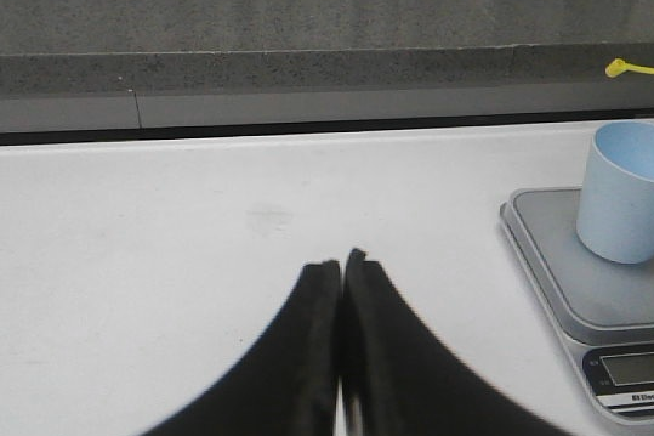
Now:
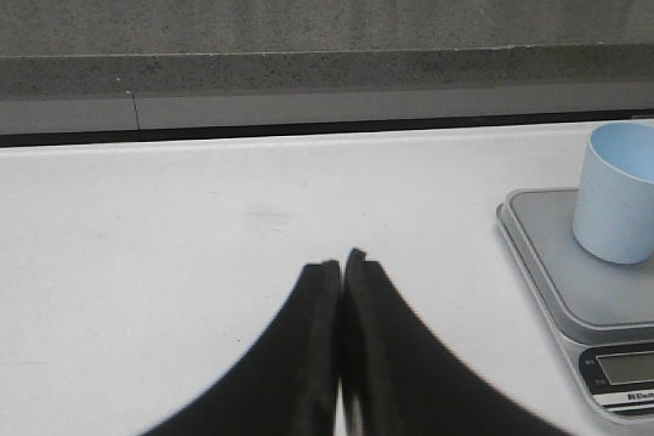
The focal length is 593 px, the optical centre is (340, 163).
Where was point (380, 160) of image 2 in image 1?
[382, 160]
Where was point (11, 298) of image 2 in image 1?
[12, 297]
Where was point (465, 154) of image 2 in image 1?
[467, 154]
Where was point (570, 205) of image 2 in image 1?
[574, 205]
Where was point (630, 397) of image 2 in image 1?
[634, 398]
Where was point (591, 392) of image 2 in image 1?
[595, 393]
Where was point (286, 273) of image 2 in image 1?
[288, 273]
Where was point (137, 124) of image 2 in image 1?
[139, 122]
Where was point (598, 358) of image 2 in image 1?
[603, 359]
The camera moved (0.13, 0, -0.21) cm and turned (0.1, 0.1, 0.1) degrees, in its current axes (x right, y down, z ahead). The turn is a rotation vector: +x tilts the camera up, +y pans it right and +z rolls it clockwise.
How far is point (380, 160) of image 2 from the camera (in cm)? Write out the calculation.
Match in image 1: (382, 160)
Lens distortion: small
Without the rotation = (382, 160) rotated by (-0.1, -0.1, -0.1) degrees = (381, 161)
Disparity in x = 381 - 380 = 1 px, too small to triangulate
Depth ≈ 59.4 cm
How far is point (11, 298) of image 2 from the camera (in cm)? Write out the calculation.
Match in image 1: (12, 297)
Lens distortion: small
Without the rotation = (12, 297) rotated by (-0.1, -0.1, -0.1) degrees = (11, 299)
Disparity in y = 299 - 298 = 1 px, too small to triangulate
Depth ≈ 43.4 cm
